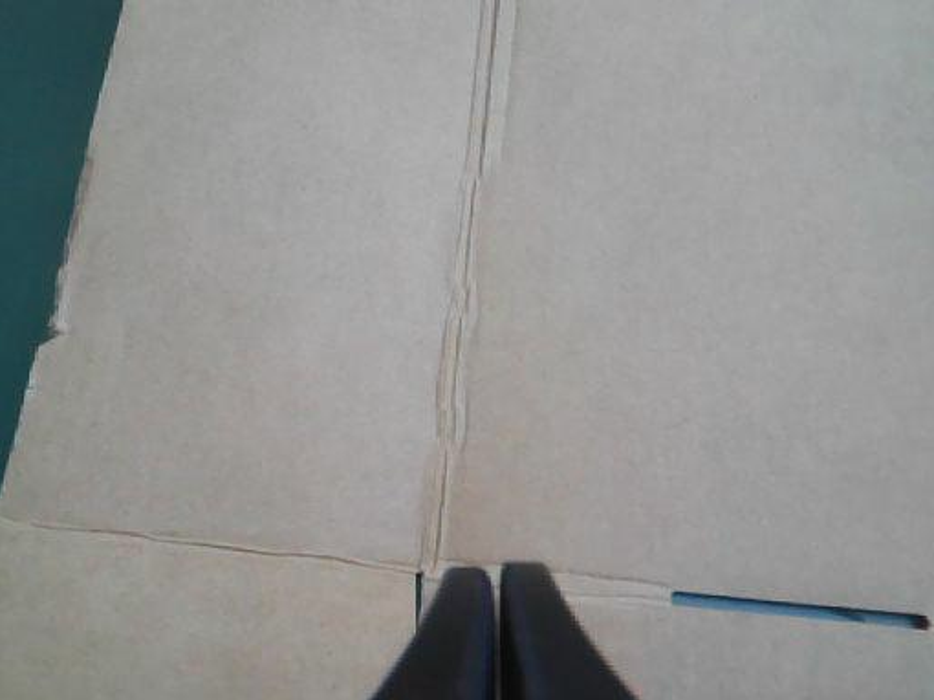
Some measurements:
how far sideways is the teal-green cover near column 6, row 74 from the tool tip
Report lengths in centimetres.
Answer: Left 14.4 cm
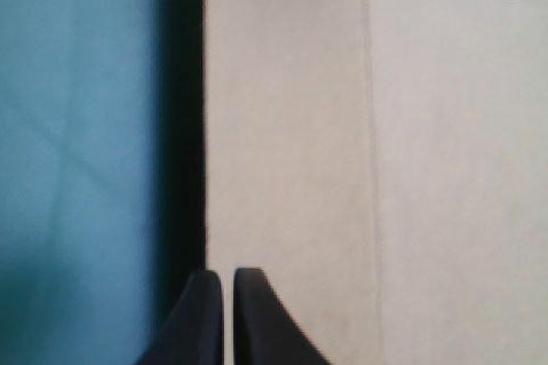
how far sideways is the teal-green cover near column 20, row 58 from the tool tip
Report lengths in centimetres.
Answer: Left 7.1 cm
